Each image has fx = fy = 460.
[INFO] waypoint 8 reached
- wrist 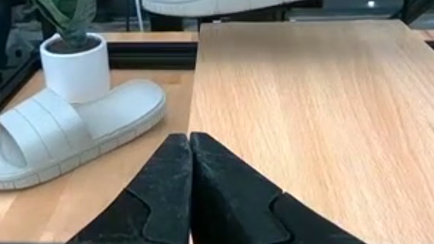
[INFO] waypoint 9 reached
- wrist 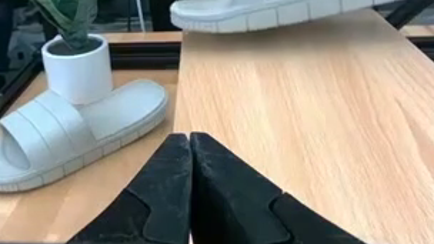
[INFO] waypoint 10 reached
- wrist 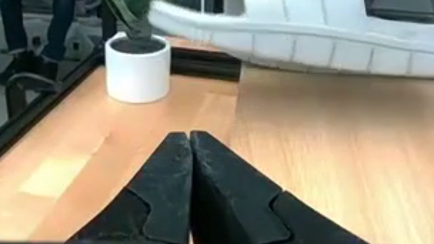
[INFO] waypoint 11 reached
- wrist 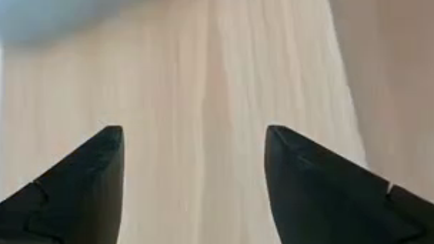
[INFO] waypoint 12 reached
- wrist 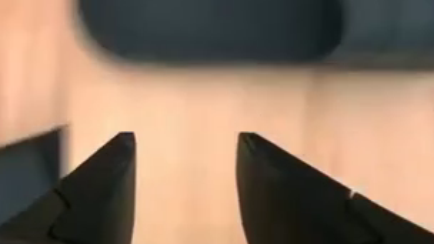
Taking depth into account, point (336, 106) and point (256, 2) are 8 centimeters apart.
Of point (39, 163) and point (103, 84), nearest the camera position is point (103, 84).
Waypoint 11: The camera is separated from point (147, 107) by 22 centimeters.
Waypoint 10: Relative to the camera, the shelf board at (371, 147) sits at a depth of 31 centimeters.
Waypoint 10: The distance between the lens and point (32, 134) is 56 centimeters.
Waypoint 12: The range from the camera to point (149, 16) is 23 centimeters.
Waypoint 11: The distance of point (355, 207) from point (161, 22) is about 17 centimeters.
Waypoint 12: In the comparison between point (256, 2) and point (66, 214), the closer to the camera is point (66, 214).
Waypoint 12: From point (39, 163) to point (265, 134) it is 19 centimeters.
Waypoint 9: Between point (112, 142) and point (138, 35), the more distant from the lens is point (138, 35).
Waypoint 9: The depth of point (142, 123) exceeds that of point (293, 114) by 25 centimeters.
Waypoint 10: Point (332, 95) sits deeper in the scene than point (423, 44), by 6 centimeters.
